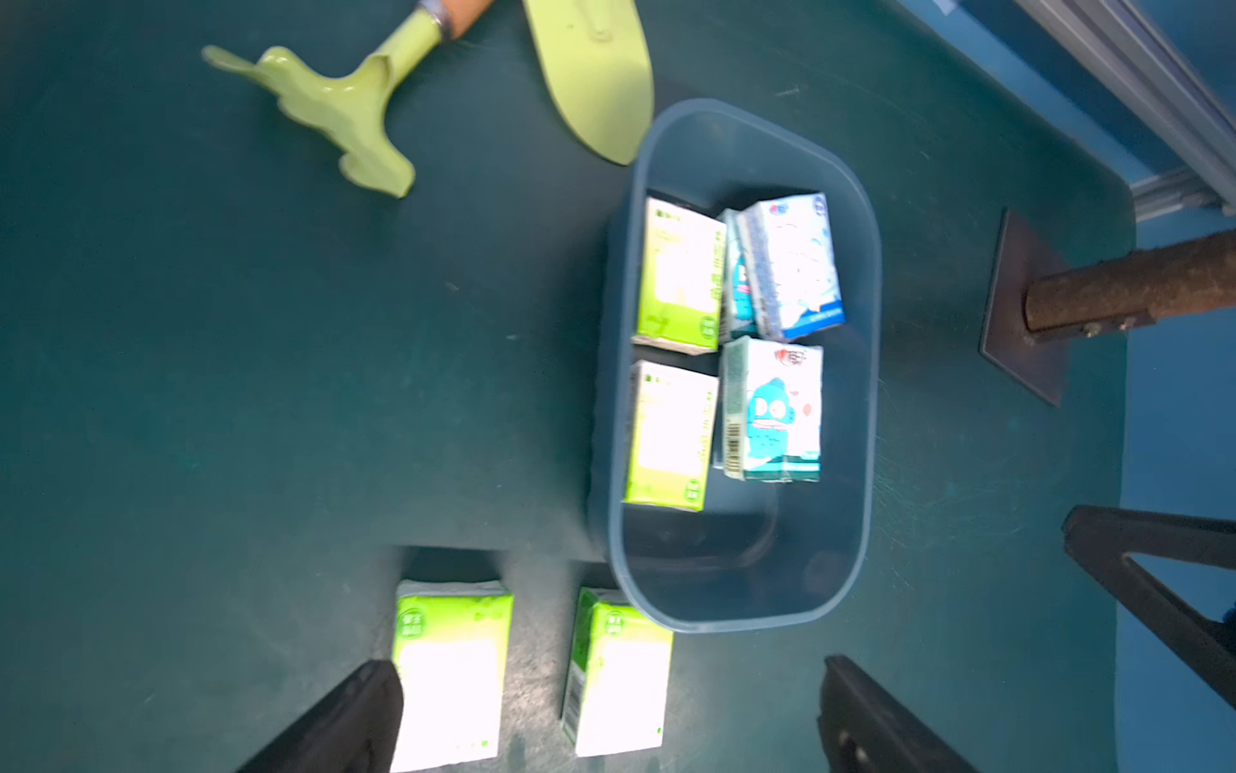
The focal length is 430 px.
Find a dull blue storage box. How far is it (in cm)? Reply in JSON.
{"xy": [749, 565], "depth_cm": 27.4}
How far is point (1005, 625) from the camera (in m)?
0.403
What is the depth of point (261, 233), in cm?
19.1
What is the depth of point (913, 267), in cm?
35.8
